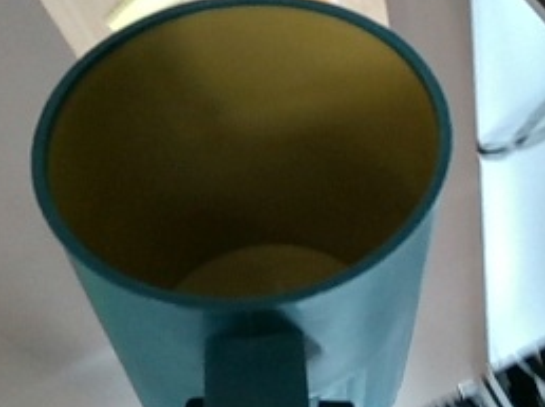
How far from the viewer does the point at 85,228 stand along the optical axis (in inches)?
6.87

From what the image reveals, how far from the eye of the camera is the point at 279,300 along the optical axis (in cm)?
13.6

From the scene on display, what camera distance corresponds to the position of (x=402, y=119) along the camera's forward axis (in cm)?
17.8

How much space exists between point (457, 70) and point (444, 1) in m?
0.104

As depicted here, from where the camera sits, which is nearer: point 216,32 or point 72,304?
point 216,32

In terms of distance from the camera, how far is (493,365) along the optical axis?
156.7 centimetres

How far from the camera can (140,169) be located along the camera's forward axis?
0.194 m

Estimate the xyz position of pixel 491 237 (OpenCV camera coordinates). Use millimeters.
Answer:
(305, 46, 1131)

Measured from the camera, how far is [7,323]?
83.9 centimetres

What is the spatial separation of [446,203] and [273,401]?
0.894 m

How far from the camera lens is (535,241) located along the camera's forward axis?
1204 millimetres

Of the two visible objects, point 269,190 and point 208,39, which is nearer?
point 208,39

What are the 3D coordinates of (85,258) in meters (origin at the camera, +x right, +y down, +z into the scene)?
(-0.032, 0.009, 0.143)

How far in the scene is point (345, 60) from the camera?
18.0 centimetres

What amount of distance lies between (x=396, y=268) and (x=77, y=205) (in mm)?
68

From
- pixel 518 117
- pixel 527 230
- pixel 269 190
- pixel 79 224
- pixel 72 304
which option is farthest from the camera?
pixel 527 230

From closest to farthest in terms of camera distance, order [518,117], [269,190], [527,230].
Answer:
[269,190] → [518,117] → [527,230]

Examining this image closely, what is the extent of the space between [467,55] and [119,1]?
37.3 cm

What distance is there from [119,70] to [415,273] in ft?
0.250

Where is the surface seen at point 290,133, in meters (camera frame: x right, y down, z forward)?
(0.005, -0.017, 0.201)

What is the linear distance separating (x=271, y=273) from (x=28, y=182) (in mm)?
511

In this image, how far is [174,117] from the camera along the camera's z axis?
0.629ft
